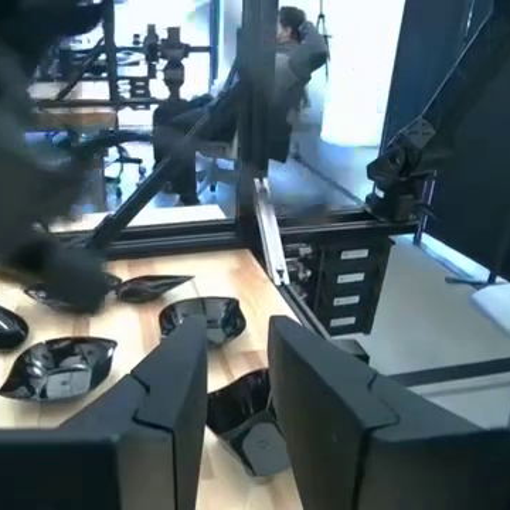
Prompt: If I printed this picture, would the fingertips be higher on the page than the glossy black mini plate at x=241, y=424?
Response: yes

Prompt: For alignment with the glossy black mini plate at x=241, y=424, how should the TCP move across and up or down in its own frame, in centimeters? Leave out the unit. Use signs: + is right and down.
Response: [+2.5, +20.3]

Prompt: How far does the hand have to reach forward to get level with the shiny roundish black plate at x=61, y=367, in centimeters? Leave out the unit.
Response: 26.0

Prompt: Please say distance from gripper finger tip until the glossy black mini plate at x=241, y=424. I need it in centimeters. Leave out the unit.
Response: 29.7

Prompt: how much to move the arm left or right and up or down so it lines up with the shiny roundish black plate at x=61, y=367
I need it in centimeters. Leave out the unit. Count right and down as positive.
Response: [-13.5, +17.8]

